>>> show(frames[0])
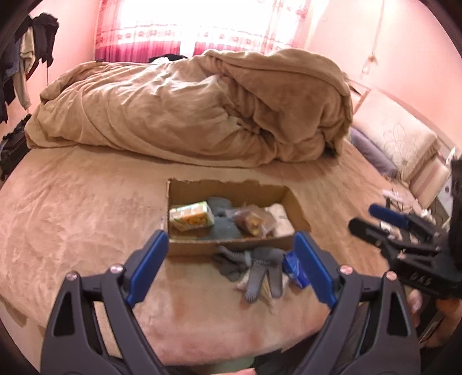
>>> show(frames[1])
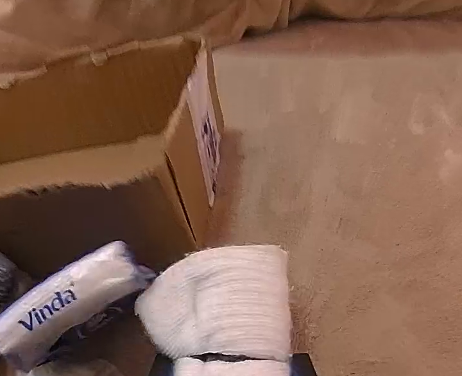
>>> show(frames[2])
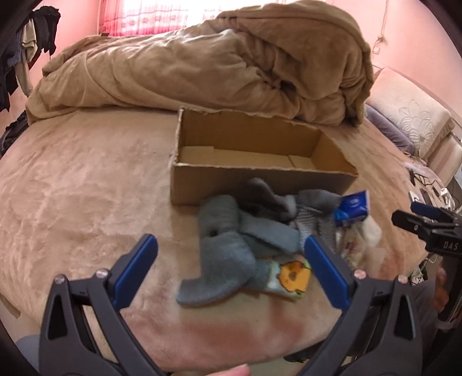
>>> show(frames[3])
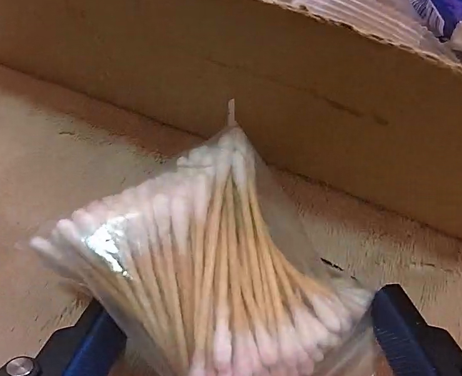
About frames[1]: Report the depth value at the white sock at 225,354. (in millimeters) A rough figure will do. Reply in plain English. Its depth is about 101 mm.
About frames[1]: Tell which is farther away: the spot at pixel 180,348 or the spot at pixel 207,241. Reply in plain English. The spot at pixel 207,241 lies farther out.
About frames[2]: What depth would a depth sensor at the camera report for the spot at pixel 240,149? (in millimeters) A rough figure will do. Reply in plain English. Maybe 289 mm.
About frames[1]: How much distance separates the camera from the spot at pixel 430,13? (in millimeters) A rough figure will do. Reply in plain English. It's about 374 mm away.
